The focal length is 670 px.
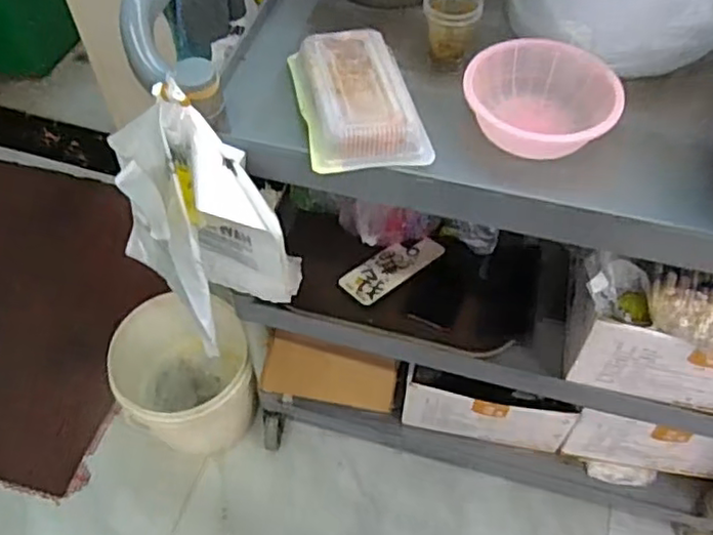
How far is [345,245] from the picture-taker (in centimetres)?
101.6

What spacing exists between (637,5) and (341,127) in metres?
0.32

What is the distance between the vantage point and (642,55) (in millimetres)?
733

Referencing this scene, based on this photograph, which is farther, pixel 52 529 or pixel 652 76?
pixel 52 529

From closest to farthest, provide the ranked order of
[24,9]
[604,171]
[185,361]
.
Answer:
[604,171], [185,361], [24,9]

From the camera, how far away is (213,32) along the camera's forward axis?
79.7 centimetres

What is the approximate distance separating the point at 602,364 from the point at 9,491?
45.62 inches

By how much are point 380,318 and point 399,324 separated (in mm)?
29

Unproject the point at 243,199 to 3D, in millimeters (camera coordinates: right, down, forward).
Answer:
(-120, -72, 701)

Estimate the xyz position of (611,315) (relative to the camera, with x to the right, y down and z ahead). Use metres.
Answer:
(0.293, 0.055, 0.774)

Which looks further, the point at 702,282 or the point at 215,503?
the point at 215,503

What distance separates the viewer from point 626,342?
2.595ft

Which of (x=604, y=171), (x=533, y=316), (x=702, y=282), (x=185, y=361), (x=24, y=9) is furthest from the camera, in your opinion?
(x=24, y=9)

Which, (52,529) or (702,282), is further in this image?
(52,529)

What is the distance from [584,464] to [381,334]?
1.549 feet

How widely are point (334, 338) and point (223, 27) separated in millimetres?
479

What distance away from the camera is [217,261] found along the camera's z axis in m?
0.82

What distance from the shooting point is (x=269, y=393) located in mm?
1233

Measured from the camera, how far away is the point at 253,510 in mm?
1268

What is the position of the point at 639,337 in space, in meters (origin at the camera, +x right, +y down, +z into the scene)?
(0.326, 0.081, 0.775)

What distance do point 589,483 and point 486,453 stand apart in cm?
19.4

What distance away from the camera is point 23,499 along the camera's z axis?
1.30m

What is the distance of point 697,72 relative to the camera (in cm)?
77.6
